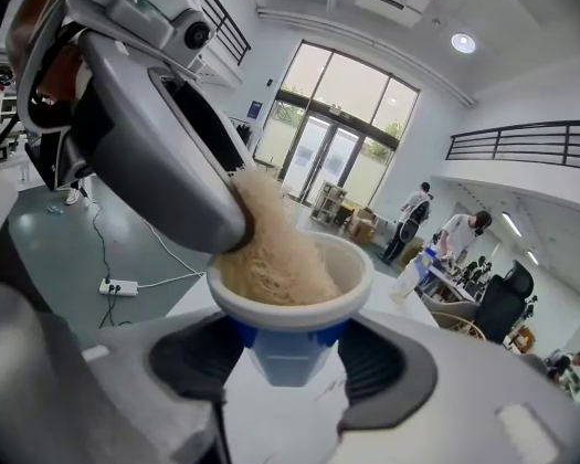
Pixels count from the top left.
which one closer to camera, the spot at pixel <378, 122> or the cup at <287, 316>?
the cup at <287, 316>
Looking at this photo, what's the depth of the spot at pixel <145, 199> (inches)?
1.4 in
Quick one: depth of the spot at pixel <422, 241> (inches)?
146.5 in
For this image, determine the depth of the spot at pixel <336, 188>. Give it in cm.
359.2 cm
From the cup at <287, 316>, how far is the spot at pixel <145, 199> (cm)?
5.1 cm
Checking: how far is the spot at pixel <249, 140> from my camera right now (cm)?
364.0 cm
